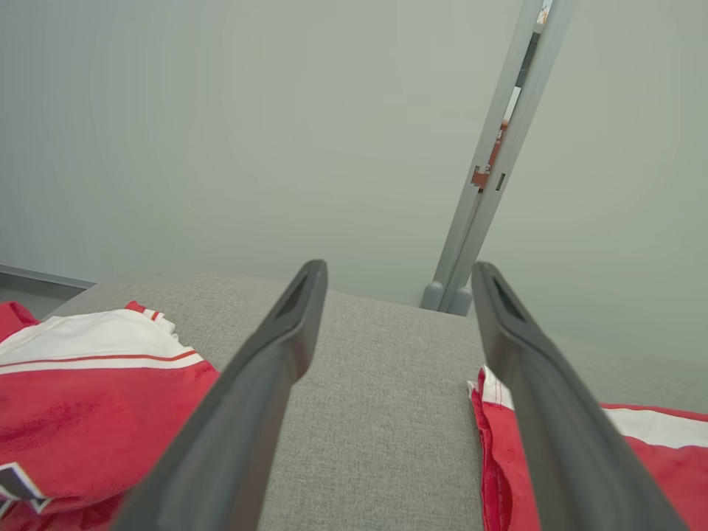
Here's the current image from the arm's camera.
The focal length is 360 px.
Which is further off, the surface at (x=599, y=383) or the surface at (x=407, y=40)?

surface at (x=407, y=40)

Which is further off, the surface at (x=199, y=110) or the surface at (x=150, y=251)?

surface at (x=150, y=251)

Which is further off, the surface at (x=499, y=342) or the surface at (x=599, y=198)?

surface at (x=599, y=198)

